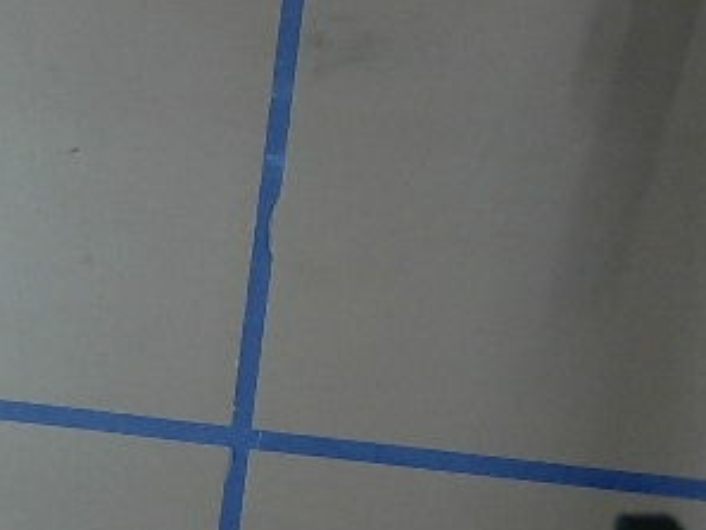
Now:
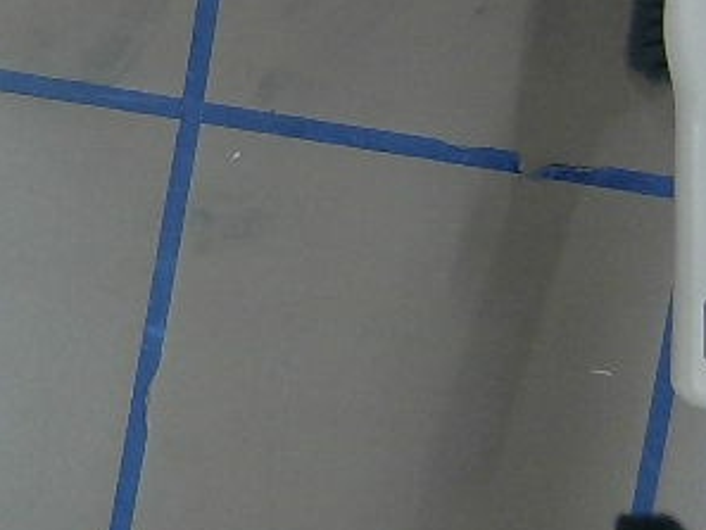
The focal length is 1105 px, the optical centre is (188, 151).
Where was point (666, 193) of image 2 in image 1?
out of view
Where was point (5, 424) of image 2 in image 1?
[131, 258]
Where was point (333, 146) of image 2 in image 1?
out of view
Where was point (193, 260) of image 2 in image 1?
[310, 86]
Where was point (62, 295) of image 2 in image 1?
[180, 129]
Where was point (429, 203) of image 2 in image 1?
[548, 14]
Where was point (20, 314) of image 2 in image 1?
[139, 150]
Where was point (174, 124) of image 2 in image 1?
out of view
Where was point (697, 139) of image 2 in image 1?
out of view
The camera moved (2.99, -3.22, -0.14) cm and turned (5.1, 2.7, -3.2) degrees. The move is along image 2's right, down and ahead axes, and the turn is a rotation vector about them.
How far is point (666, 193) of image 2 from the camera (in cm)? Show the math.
Match in image 1: out of view, so can't triangulate
Depth ≈ 50.5 cm
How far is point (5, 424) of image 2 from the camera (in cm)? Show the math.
Match in image 1: (131, 258)
Lens distortion: small
With the camera's turn undone = (131, 258) rotated by (-5.1, -2.7, 3.2) degrees = (69, 354)
Shift in y = 354 - 424 = -70 px
Pixels from centre = 354 - 151 = 203 px
Depth = (focal length × move down - pixels from centre × move ahead) / shift = (1105 × (-3.22) - 203 × (-0.14)) / (-70) = (-3558.1 - (-28.42)) / (-70) = -3529.68 / (-70) = 50.4 cm
